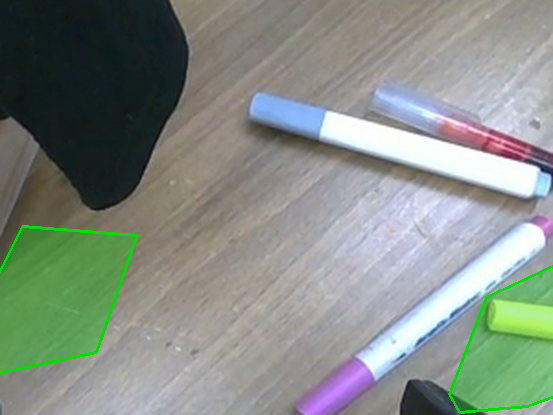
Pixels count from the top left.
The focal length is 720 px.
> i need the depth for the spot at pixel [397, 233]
Depth: 0.296 m.
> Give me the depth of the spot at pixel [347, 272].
I'd say 0.291 m.
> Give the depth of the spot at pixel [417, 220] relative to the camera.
Close to 0.298 m.
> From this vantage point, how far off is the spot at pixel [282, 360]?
The camera is 0.280 m from the spot at pixel [282, 360].
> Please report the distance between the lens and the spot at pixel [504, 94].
0.315 m, roughly.
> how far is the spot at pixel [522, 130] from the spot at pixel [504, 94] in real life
Estimated: 0.017 m.
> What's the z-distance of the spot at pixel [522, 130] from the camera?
Roughly 0.311 m.
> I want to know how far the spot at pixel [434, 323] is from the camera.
Close to 0.275 m.
